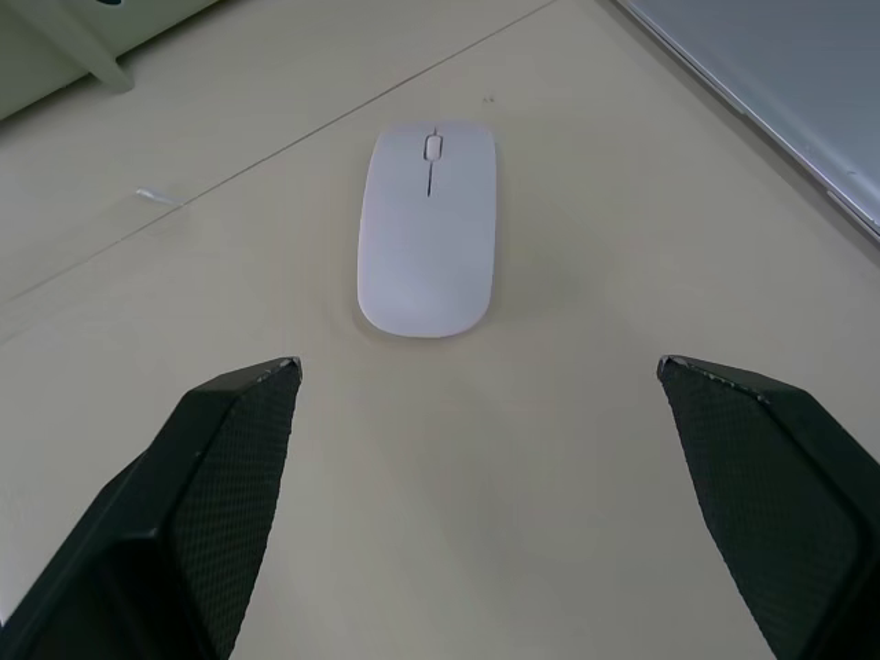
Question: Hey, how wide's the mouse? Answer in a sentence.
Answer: That'd be about 0.064 metres.

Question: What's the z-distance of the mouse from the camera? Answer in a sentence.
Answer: I'd estimate 0.249 metres.

